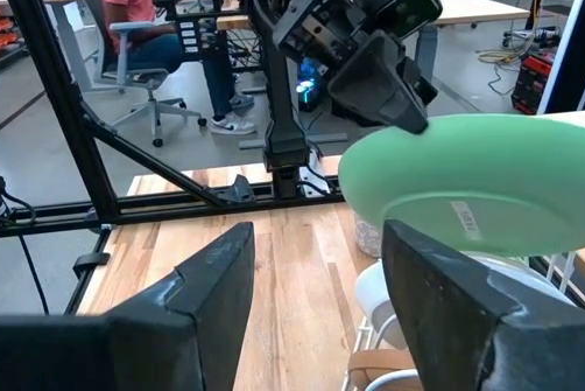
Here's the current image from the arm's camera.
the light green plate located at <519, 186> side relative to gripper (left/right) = right
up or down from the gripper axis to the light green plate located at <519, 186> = down
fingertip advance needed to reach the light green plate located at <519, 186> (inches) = 5.6
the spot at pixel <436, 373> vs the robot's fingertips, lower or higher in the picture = lower
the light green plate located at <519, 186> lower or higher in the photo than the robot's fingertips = higher
